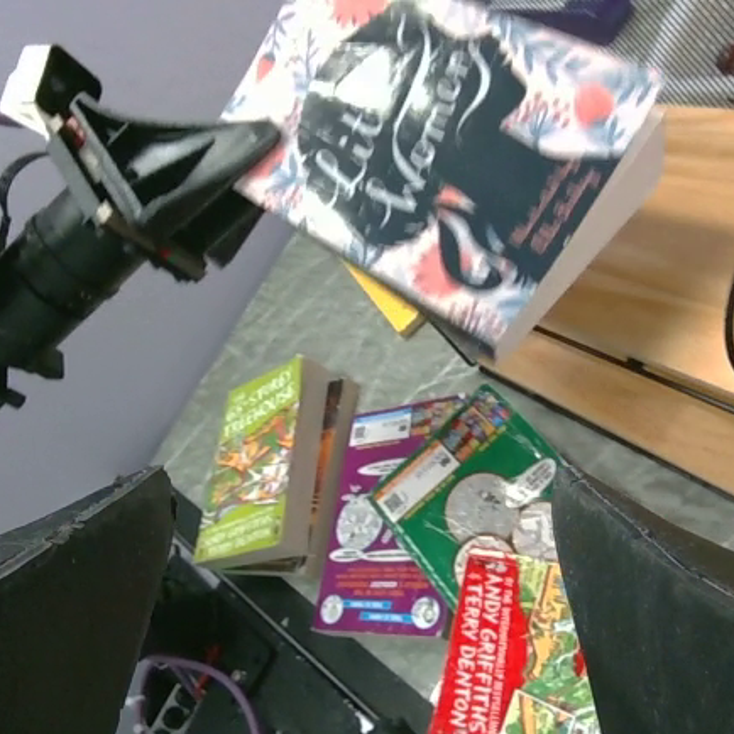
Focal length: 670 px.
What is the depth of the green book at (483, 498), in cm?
48.7
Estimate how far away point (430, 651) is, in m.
0.504
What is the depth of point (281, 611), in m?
0.612
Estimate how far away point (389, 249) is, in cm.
30.1
